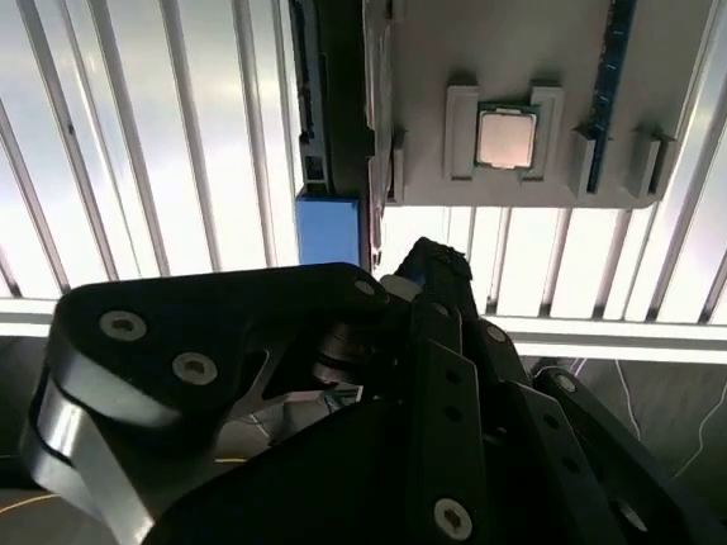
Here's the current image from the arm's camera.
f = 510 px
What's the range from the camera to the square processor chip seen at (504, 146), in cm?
About 29.3 centimetres
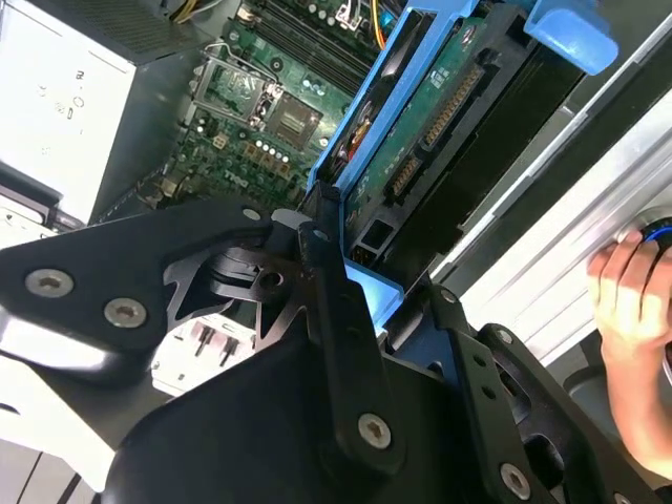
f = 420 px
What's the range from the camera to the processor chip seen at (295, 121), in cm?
About 39.5 centimetres
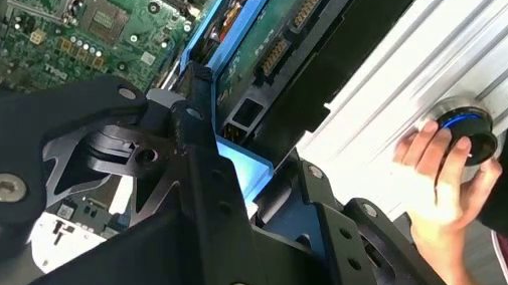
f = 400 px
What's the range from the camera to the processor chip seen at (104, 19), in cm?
About 40.4 centimetres
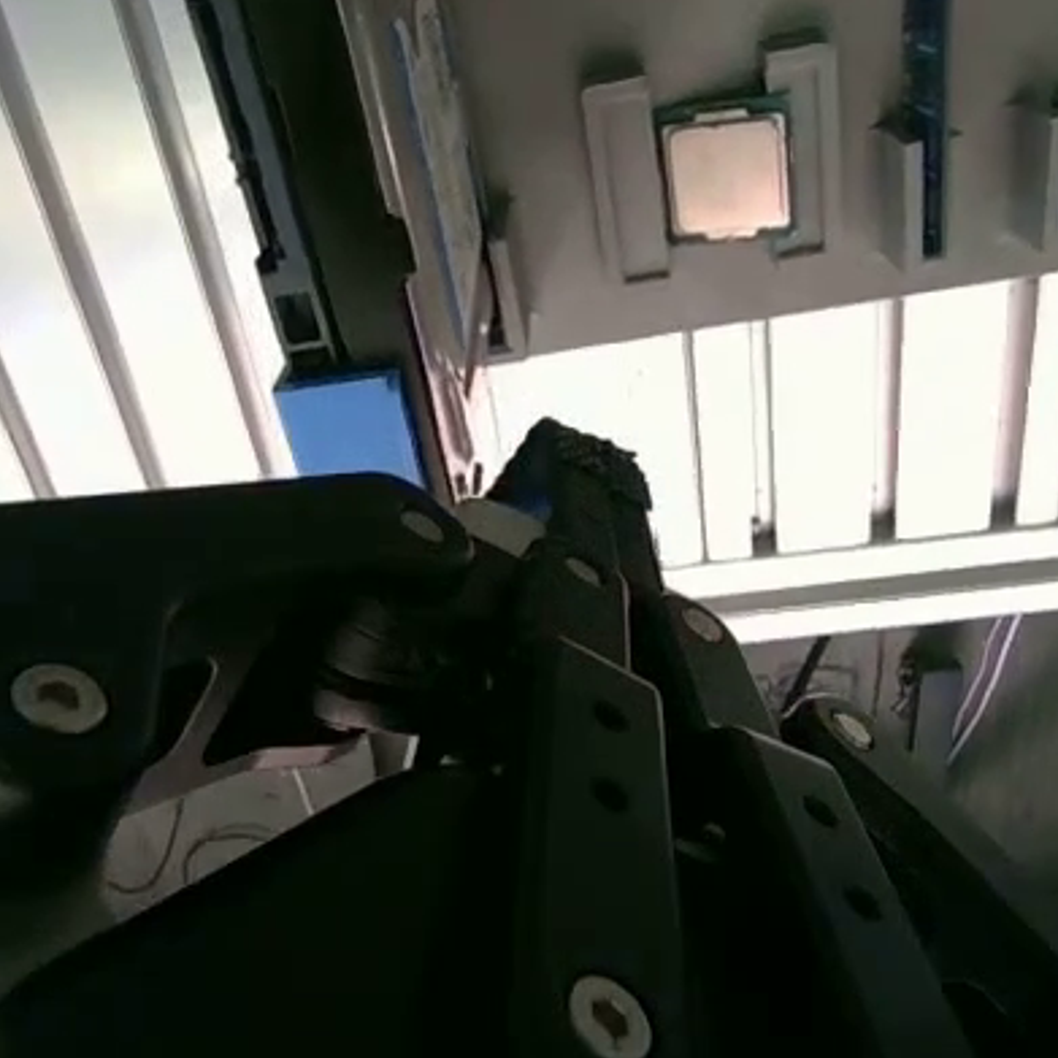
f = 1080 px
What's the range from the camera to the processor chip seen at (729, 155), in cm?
About 28.3 centimetres
